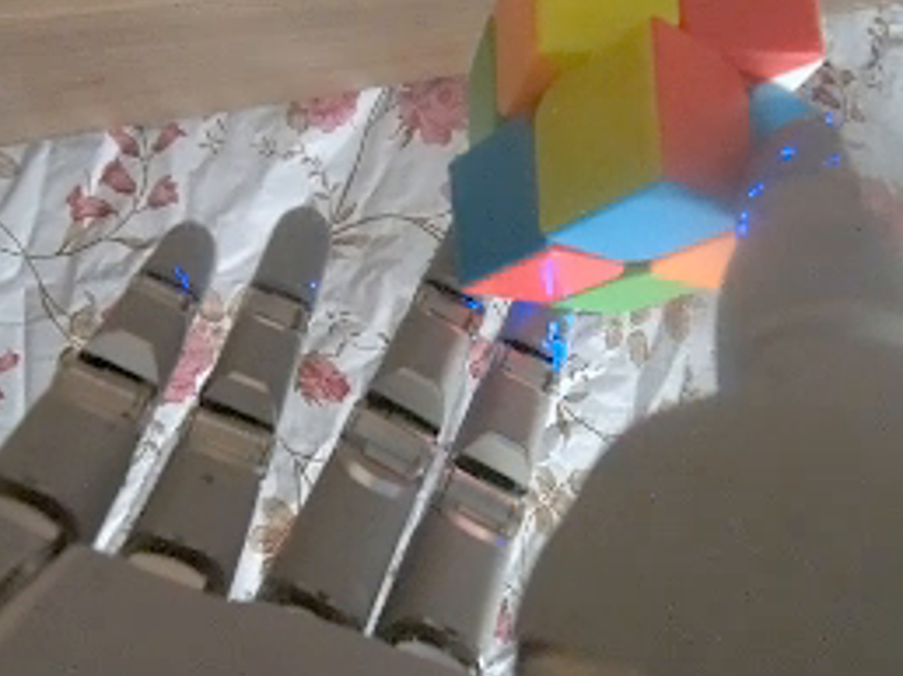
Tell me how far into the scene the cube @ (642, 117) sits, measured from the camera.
The depth is 4.5in.
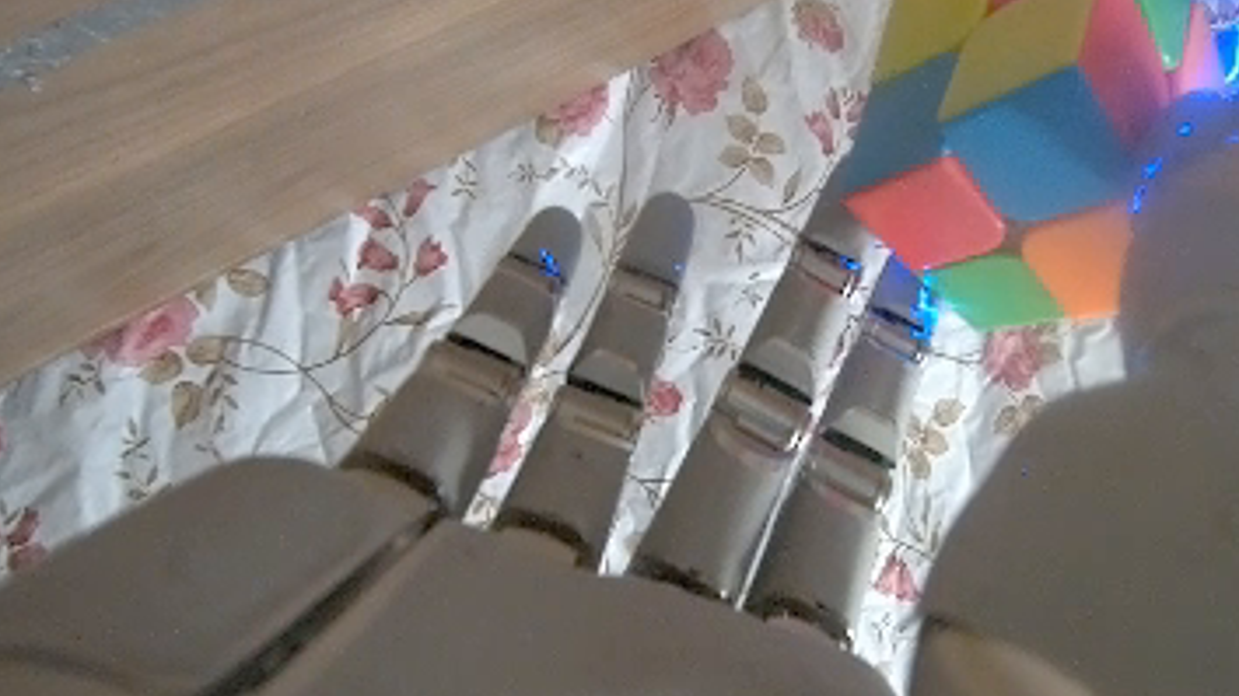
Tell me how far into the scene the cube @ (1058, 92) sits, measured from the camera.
The depth is 4.5in.
